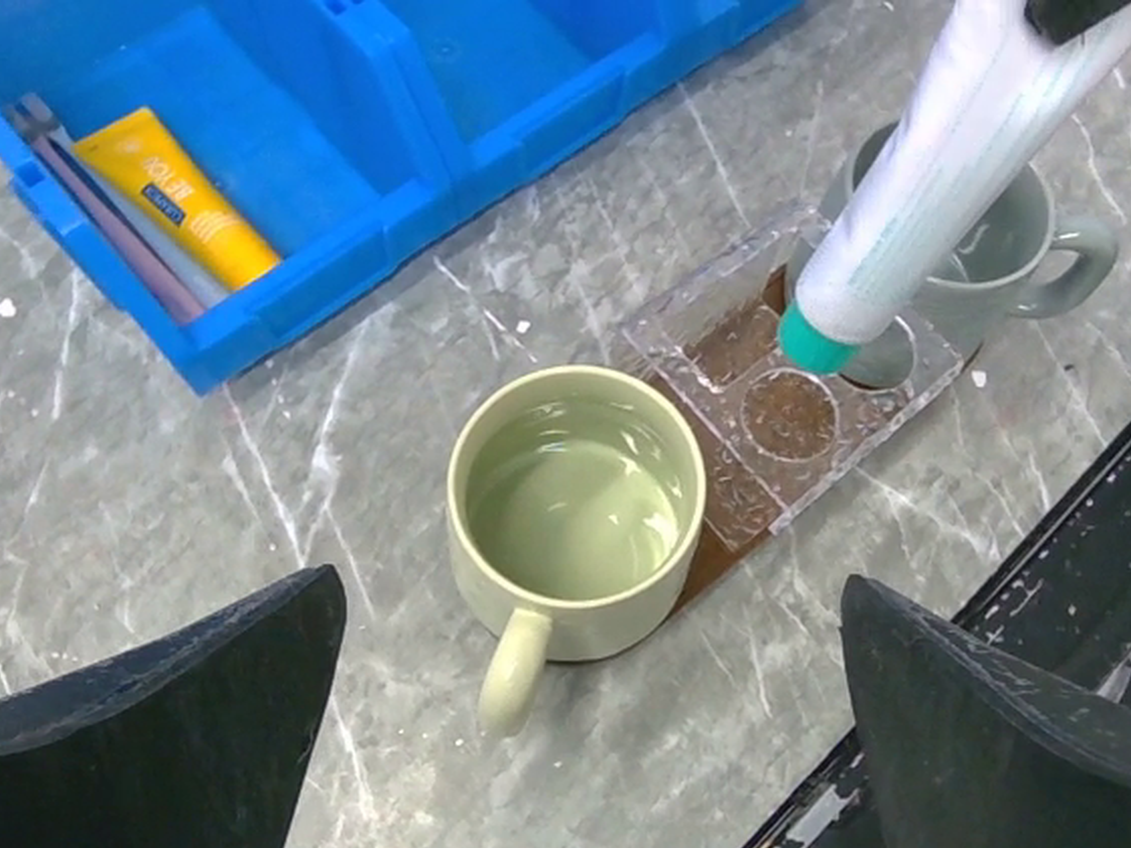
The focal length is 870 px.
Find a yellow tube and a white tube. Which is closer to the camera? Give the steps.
Yellow tube: at (132, 150), depth ≈ 44.7 cm
White tube: at (1002, 85), depth ≈ 19.4 cm
Comparison: 19.4 < 44.7
Answer: white tube
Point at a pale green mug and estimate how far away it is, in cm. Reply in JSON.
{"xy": [575, 462], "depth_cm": 37.9}
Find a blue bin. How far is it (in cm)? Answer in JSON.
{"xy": [367, 111], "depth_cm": 40.4}
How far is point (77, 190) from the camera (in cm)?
44.6
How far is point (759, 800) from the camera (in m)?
0.386
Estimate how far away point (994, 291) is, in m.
0.351
